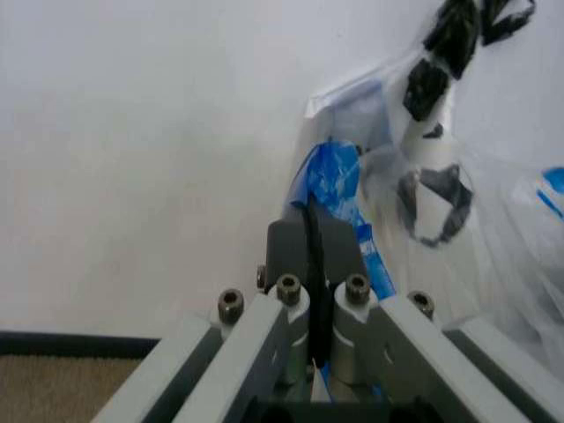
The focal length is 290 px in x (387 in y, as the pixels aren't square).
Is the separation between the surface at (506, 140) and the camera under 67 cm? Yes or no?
yes
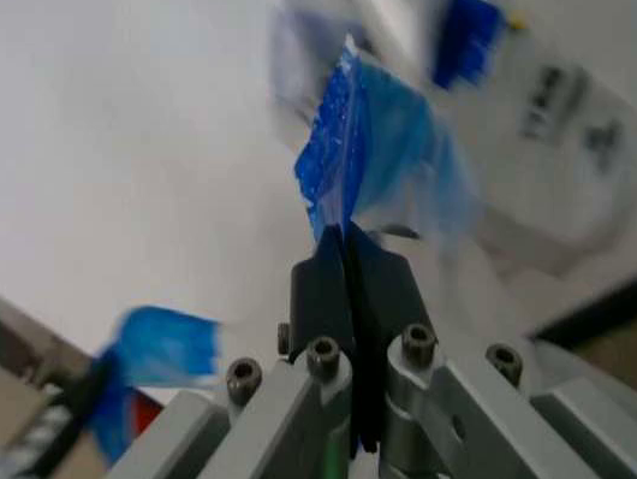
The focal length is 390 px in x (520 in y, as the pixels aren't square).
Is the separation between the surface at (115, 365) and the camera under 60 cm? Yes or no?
yes
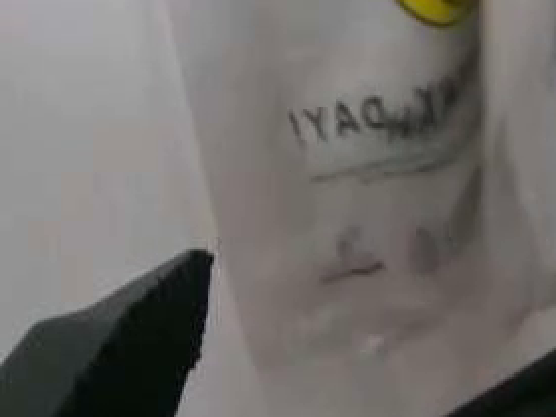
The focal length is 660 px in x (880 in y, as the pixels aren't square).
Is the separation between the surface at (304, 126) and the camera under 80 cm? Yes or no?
yes
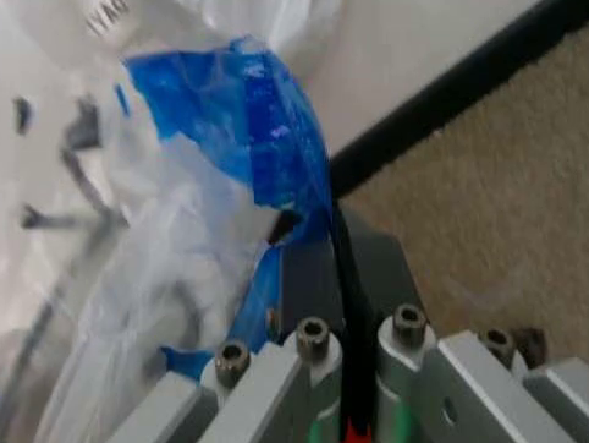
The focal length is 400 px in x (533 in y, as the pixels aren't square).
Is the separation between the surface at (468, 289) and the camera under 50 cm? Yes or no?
yes
